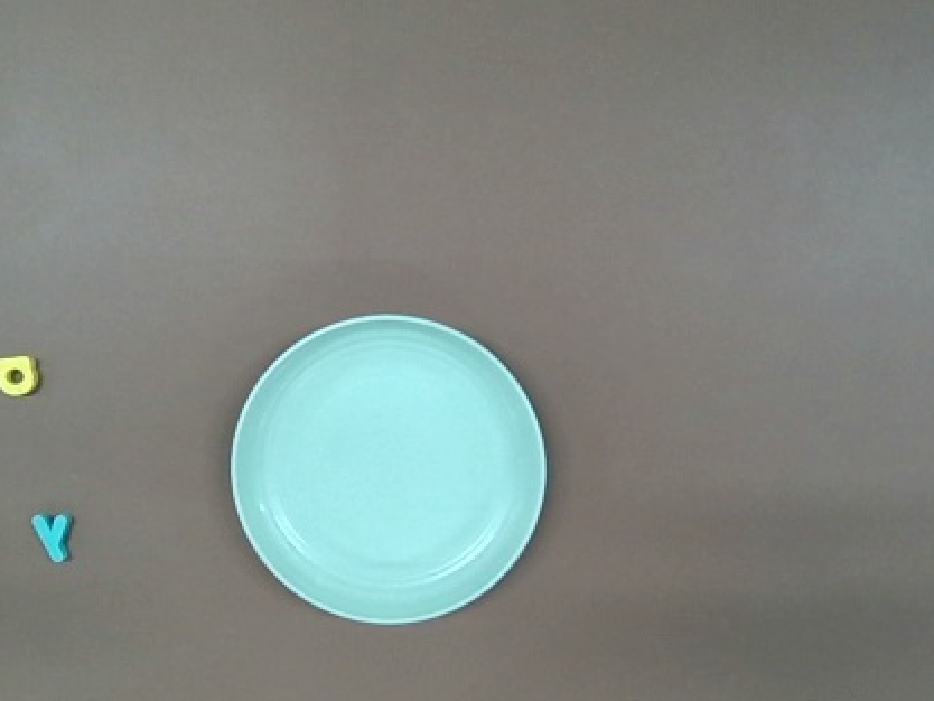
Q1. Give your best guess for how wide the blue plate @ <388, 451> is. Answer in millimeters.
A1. 199

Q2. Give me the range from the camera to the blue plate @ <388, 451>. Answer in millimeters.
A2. 568

